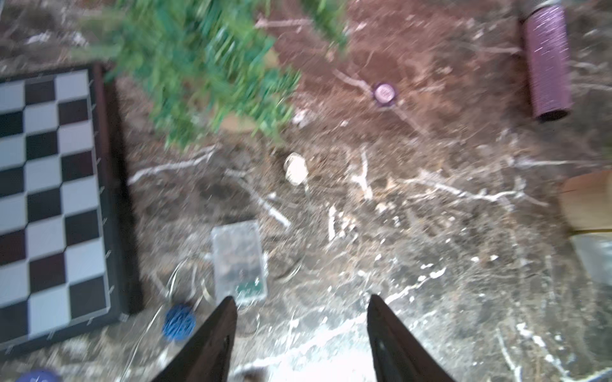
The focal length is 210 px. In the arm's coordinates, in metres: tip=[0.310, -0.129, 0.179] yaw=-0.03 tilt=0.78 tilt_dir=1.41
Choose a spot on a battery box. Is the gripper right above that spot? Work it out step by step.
Battery box: at (239, 261)
Spot straight below the gripper: (282, 275)
Error right in the image ≈ -0.048 m
Error up in the image ≈ 0.016 m
Image right, in the arm's axes = (cos(yaw), sin(yaw)) = (cos(-0.03), sin(-0.03)) = (1.000, -0.030)
Image up, in the arm's axes = (-sin(yaw), cos(yaw)) = (0.030, 1.000)
Move = error right × image right + error up × image up = -0.048 × (1.000, -0.030) + 0.016 × (0.030, 1.000) = (-0.048, 0.017) m
New position = tip + move = (0.310, -0.129) + (-0.048, 0.017) = (0.262, -0.112) m
Distance to move = √((-0.048)² + 0.017²) = 0.051 m
Lined up (within 0.02 m)? 0.051 ≥ 0.02, so no
